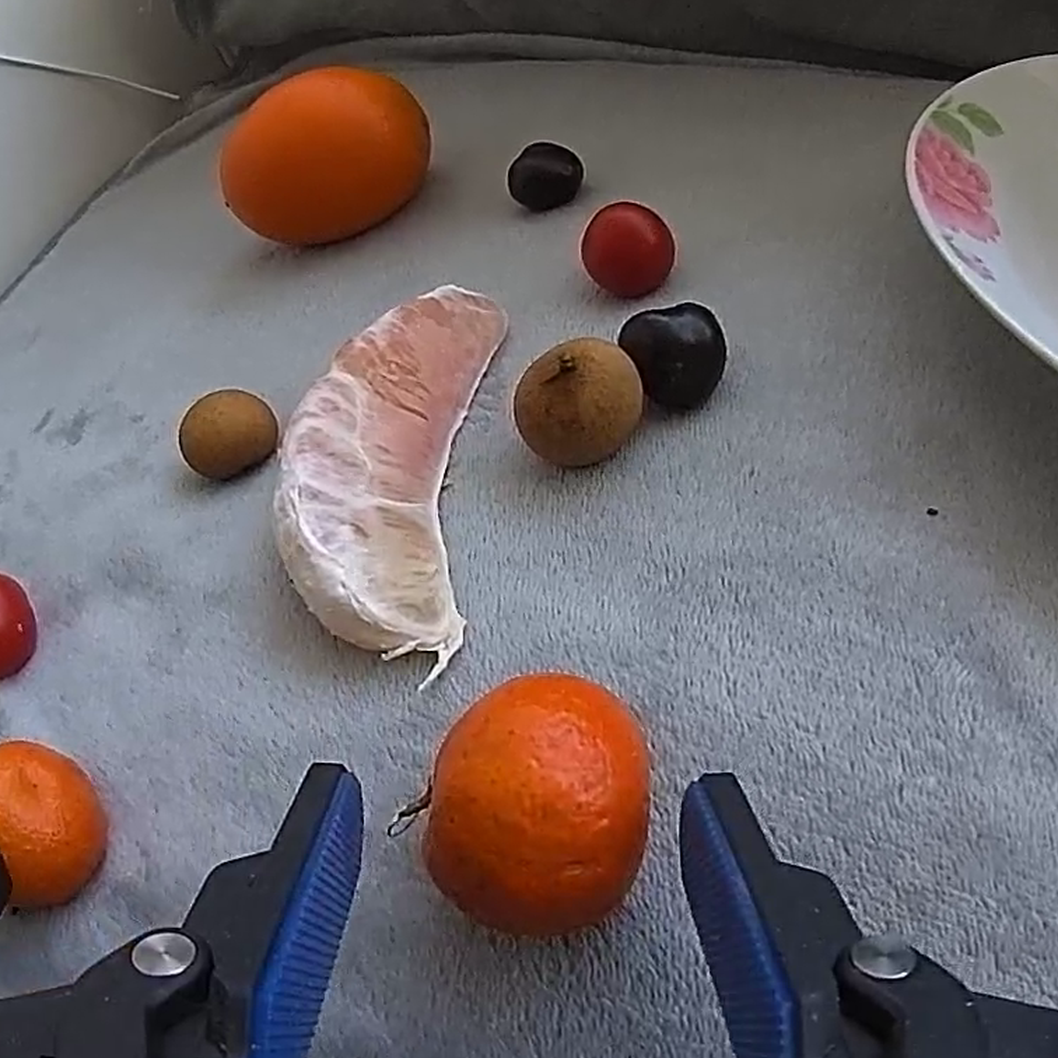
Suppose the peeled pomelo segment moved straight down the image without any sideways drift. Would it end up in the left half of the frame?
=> yes
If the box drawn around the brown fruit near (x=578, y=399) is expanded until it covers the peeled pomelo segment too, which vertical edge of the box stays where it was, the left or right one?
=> right
